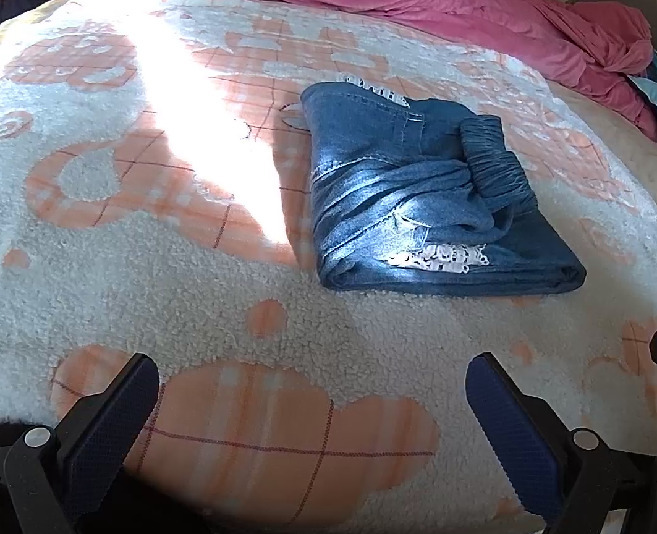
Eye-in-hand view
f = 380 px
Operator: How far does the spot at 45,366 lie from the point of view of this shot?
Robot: ~13.7 cm
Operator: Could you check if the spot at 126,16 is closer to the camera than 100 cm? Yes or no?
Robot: yes
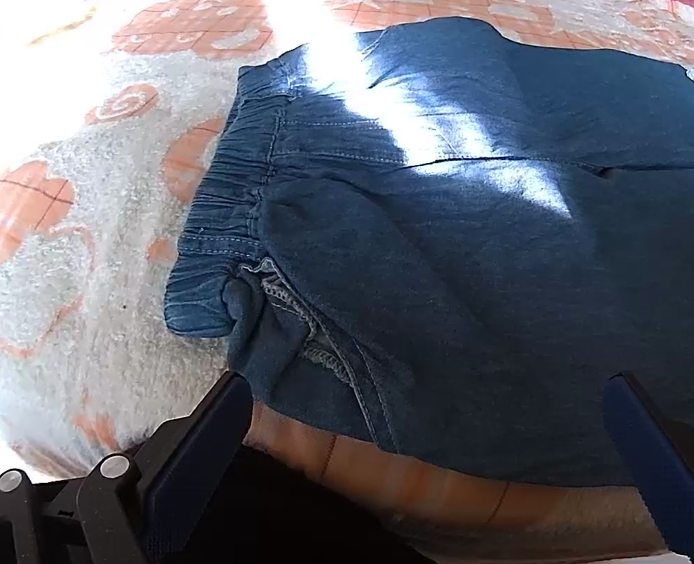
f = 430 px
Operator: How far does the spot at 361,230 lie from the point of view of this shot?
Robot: ~18.6 cm
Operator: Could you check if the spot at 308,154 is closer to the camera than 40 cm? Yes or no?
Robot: yes
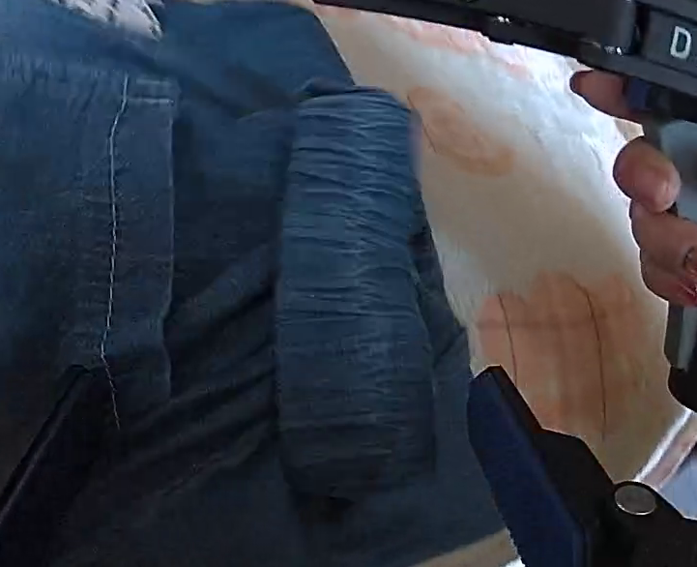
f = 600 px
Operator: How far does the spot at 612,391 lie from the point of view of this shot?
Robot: ~27.2 cm
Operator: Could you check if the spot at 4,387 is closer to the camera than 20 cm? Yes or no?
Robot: yes
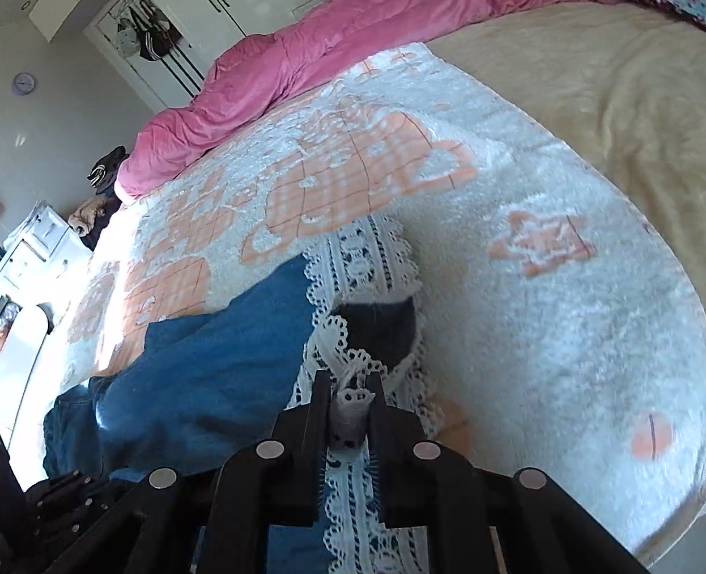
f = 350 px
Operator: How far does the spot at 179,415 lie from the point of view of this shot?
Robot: ~24.2 cm
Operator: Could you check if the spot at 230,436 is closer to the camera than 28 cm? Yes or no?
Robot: yes
